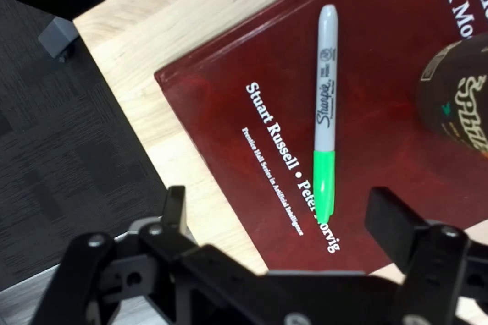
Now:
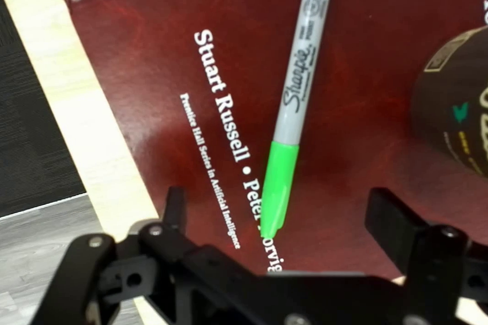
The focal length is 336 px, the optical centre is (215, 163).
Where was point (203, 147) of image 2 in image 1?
[263, 163]
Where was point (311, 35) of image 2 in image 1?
[329, 73]
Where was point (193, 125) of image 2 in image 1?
[254, 149]
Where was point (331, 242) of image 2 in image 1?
hidden
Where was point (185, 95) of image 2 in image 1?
[245, 128]
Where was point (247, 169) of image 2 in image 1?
[299, 174]
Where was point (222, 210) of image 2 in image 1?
[285, 207]
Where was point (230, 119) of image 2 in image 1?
[280, 140]
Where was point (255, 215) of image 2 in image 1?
[311, 207]
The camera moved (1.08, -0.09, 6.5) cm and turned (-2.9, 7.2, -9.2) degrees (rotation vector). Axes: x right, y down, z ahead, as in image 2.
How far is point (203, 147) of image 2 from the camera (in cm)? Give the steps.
Match in image 1: (263, 163)
Lens distortion: small
With the camera's turn undone = (263, 163) rotated by (2.9, -7.2, 9.2) degrees = (221, 150)
Parallax in x = 221 - 203 = 18 px
Pixels from centre = 221 - 215 = 6 px
Depth = (focal length * move right - pixels from centre * move ahead) / parallax = (336 * 1.08 - 6 * 6.5) / 18 = (362.88 - 39) / 18 = 323.88 / 18 = 18.0 cm
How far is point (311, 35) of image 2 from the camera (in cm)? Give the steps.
Match in image 1: (329, 73)
Lens distortion: small
With the camera's turn undone = (329, 73) rotated by (2.9, -7.2, 9.2) degrees = (299, 74)
Parallax in y = 74 - 35 = 39 px
Pixels from centre = 74 - 163 = -89 px
Depth = (focal length * move down - pixels from centre * move ahead) / parallax = (336 * (-0.09) - (-89) * 6.5) / 39 = (-30.24 - (-578.5)) / 39 = 548.26 / 39 = 14.1 cm
